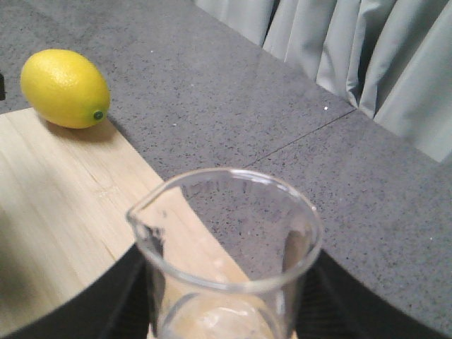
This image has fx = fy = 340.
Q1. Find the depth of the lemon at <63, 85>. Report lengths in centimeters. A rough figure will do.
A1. 29 cm

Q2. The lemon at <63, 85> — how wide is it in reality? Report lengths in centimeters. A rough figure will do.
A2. 8 cm

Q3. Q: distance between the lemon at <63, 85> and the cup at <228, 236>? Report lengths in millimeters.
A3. 237 mm

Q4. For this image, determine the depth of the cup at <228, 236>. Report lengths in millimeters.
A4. 113 mm

